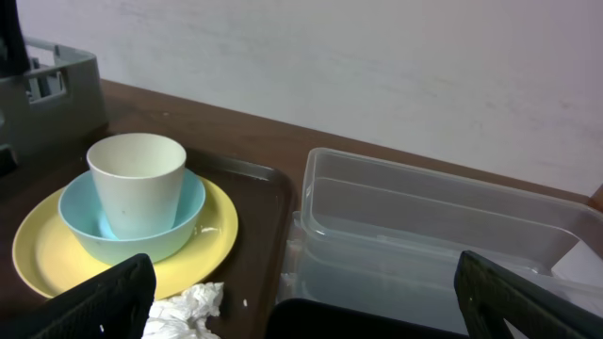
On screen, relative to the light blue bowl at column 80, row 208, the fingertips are lower.
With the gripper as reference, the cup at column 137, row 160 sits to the left.
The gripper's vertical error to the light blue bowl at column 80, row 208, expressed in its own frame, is 3.1in down.
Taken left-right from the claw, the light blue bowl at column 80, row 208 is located 7.9in left.
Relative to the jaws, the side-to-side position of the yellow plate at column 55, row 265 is 8.0in left.
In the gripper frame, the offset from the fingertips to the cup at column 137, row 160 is 6.2in left, 1.7in down and 7.7in forward.
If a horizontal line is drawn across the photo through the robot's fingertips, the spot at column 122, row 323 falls below it.
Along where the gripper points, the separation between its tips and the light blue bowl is 6.5in.
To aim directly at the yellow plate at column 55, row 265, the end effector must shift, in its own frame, down.
